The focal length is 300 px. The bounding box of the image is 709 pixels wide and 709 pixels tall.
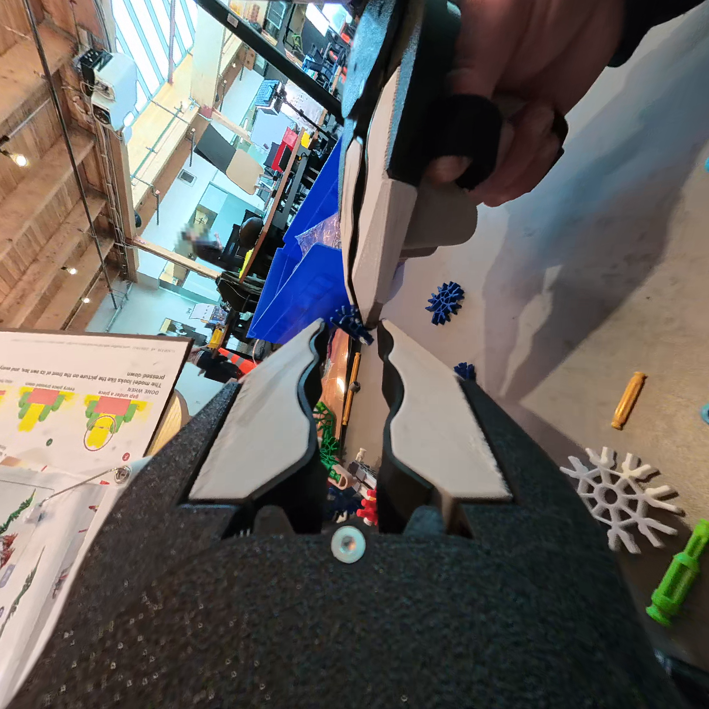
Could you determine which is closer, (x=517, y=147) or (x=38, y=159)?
(x=517, y=147)

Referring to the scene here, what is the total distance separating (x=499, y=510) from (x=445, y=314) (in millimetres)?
201

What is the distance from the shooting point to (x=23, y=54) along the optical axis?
2.90 meters

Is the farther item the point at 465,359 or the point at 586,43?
the point at 465,359

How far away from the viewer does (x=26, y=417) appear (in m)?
0.28

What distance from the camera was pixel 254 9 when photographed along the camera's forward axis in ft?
14.84

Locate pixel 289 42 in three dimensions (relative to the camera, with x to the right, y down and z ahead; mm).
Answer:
(-958, -4617, 4399)

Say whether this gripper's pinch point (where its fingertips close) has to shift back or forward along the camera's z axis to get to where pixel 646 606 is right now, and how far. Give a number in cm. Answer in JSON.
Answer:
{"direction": "back", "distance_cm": 4.7}

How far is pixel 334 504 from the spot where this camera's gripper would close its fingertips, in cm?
16.0

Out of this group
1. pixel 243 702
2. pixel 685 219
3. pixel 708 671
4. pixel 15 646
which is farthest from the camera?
pixel 15 646

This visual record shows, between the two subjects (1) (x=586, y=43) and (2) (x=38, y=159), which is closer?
(1) (x=586, y=43)

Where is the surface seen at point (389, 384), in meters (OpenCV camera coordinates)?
(0.012, 0.011, 0.106)

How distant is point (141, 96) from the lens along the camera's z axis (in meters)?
4.98

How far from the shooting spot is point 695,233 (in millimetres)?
130

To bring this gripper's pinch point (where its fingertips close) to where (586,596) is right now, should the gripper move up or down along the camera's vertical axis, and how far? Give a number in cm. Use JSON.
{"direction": "down", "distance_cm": 5.5}

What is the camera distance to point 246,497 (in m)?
0.06

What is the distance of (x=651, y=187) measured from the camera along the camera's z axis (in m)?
0.15

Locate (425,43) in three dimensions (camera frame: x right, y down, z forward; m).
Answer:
(0.024, -0.105, 0.101)

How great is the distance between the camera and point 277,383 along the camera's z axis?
94 mm

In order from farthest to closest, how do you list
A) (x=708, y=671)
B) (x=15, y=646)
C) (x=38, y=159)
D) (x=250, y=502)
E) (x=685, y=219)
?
1. (x=38, y=159)
2. (x=15, y=646)
3. (x=685, y=219)
4. (x=708, y=671)
5. (x=250, y=502)

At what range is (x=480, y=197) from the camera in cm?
16.6

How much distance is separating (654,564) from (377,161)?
18.6cm

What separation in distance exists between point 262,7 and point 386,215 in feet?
22.72

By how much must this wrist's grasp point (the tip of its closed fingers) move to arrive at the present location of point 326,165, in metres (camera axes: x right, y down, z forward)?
(-0.041, -0.264, 0.289)

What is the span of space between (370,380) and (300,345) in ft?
0.70

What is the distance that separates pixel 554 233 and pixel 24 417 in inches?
18.26

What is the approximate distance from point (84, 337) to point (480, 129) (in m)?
0.38
